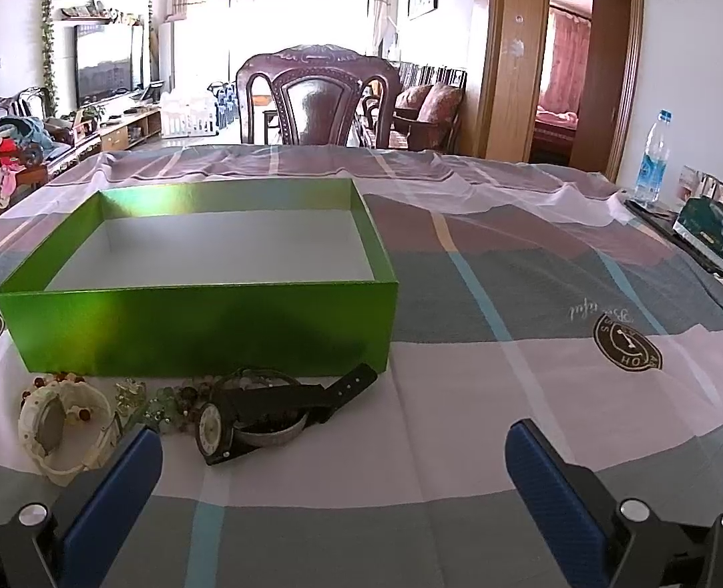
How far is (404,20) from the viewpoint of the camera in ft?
14.496

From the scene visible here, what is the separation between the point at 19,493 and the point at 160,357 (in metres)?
0.134

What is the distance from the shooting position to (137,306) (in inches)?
8.68

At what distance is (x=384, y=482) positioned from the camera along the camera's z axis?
20.9 centimetres

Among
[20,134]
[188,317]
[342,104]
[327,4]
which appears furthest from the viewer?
[327,4]

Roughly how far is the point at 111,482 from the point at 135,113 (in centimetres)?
511.5

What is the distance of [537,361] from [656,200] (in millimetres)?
760

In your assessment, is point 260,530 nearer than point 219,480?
Yes

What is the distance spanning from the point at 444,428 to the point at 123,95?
205.60 inches

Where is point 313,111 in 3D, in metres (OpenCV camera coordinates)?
(-0.128, -0.508, 1.060)

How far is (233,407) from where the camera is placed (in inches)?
8.00

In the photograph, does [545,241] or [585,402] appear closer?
[585,402]

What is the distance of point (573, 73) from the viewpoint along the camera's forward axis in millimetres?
4733

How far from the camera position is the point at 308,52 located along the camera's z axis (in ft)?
3.254

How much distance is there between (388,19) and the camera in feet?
15.745

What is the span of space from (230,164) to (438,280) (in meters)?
0.479

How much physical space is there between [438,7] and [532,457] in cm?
400.0

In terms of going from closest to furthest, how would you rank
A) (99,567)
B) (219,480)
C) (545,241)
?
(99,567), (219,480), (545,241)

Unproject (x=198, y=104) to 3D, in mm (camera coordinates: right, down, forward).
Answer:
(-1931, -2314, 4324)

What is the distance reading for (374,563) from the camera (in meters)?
0.168

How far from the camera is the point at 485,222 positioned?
0.520 meters

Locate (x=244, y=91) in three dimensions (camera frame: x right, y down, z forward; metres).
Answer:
(-0.318, -0.570, 1.018)
